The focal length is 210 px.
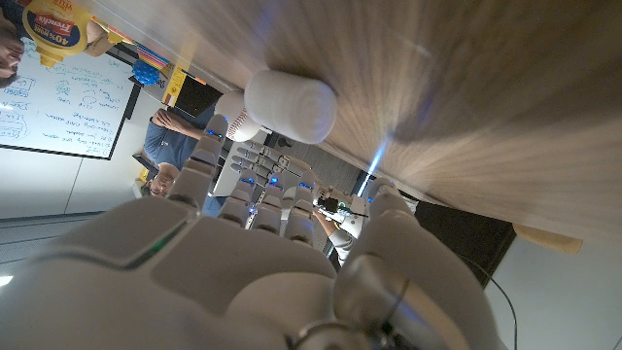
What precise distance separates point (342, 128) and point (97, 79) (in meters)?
2.162

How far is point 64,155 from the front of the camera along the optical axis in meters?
1.566

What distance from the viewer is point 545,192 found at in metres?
0.099

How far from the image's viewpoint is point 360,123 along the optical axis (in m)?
0.150

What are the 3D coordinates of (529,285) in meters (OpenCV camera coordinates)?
(1.195, 0.522, 1.158)

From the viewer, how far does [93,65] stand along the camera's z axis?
1.522 m

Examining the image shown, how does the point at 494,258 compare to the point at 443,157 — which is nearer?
the point at 443,157

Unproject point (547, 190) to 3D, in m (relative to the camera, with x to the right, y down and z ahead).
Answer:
(0.106, 0.004, 0.095)

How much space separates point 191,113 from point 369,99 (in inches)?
30.80

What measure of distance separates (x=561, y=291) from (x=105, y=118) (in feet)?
9.918

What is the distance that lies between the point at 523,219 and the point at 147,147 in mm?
1884

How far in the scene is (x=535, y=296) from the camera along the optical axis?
112.8cm

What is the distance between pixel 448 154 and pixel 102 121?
7.592 ft

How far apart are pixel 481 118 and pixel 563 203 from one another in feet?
0.273

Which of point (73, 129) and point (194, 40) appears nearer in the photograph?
point (194, 40)

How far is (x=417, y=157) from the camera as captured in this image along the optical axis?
161 mm

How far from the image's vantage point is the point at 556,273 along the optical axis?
42.38 inches

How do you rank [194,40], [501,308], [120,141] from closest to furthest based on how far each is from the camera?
[194,40], [501,308], [120,141]

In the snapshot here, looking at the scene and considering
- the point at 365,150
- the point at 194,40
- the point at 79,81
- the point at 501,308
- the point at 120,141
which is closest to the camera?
the point at 194,40

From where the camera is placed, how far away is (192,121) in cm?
155.0

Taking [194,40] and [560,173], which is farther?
[194,40]

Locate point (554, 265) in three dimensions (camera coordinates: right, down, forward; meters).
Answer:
(1.251, 0.400, 1.090)

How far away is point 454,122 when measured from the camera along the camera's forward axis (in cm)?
7.7
